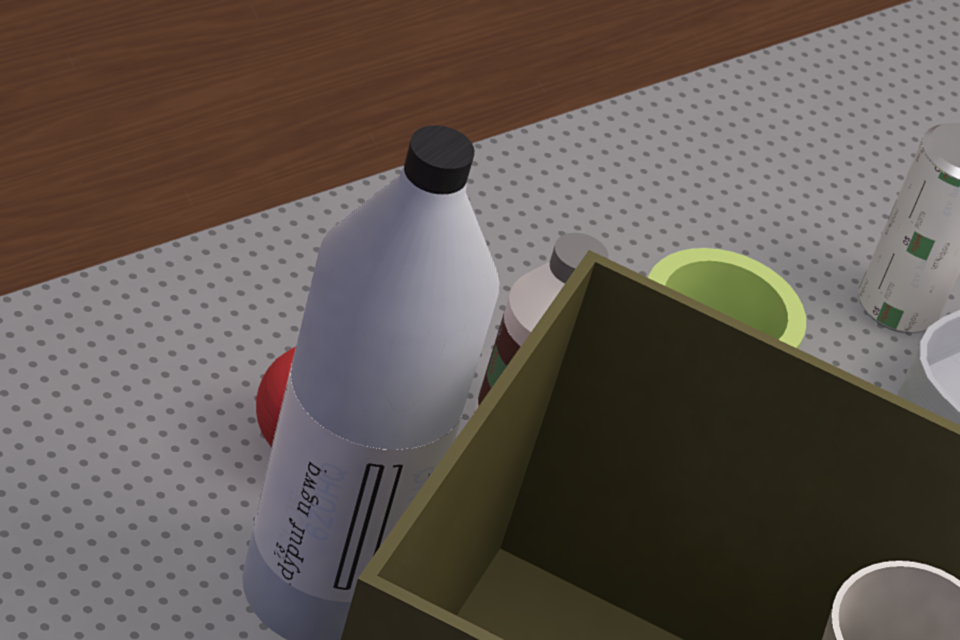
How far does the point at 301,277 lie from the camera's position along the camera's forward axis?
1.631 metres

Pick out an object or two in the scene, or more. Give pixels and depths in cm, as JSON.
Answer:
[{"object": "bottle", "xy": [371, 386], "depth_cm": 129.9}]

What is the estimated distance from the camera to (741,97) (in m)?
1.852

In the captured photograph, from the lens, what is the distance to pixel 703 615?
146.9 cm

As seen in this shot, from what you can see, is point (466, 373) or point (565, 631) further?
point (565, 631)

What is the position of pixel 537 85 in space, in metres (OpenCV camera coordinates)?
(0.063, -0.257, 3.010)

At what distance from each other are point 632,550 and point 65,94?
1.501 m

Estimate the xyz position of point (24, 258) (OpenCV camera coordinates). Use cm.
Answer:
(-43.8, -5.9, 264.4)

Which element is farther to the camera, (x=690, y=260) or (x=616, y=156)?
(x=616, y=156)

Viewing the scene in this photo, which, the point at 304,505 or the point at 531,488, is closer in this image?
the point at 304,505

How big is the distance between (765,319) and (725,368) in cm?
29.9

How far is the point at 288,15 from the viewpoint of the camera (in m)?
3.005

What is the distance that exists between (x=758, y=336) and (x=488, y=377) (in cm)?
24.1

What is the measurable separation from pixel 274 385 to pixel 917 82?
2.046 ft

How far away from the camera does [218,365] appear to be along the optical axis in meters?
1.564

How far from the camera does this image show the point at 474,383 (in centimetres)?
159.8

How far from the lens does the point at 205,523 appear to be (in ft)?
4.842

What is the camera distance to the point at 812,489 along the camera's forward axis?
4.543ft
